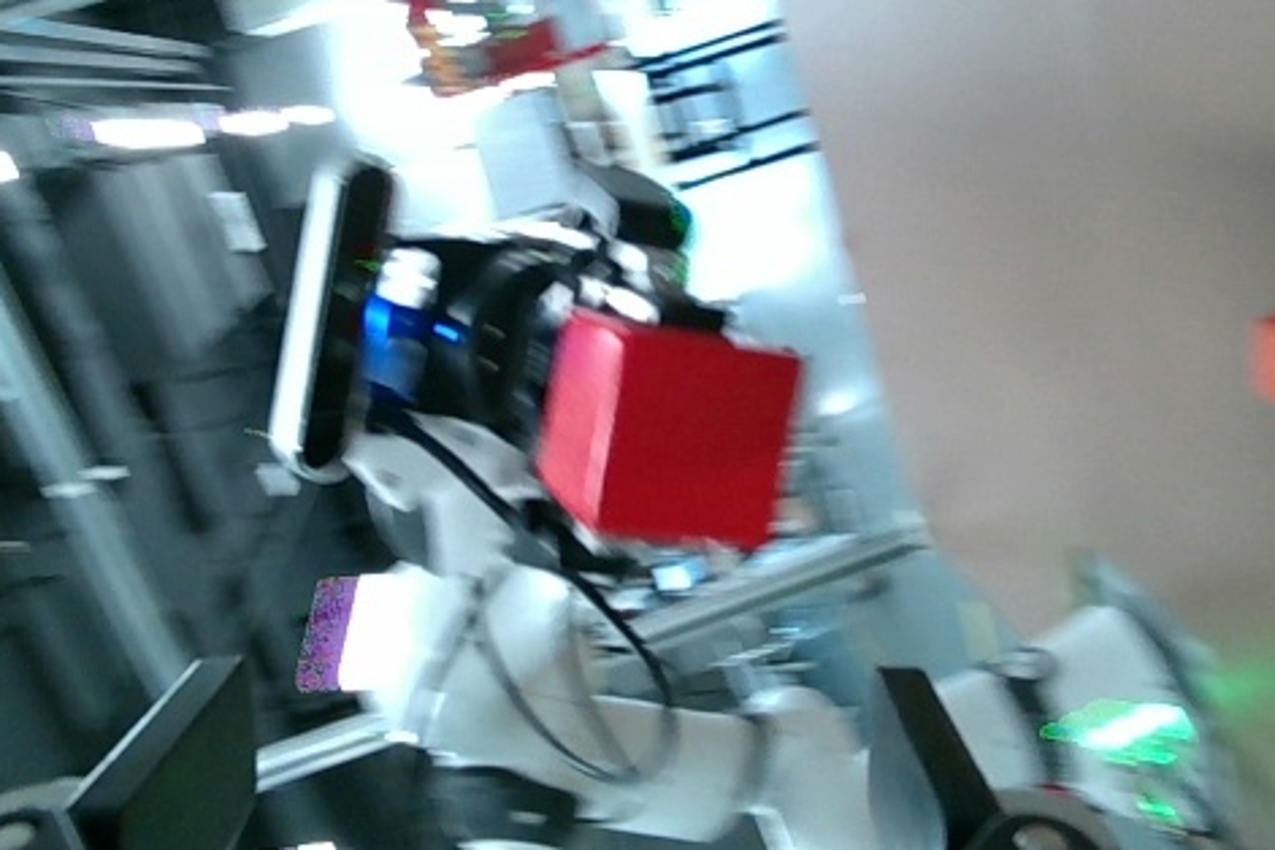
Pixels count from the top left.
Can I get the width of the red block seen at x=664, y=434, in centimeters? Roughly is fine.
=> ~5 centimeters
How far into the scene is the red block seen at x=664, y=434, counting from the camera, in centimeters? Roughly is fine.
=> ~20 centimeters
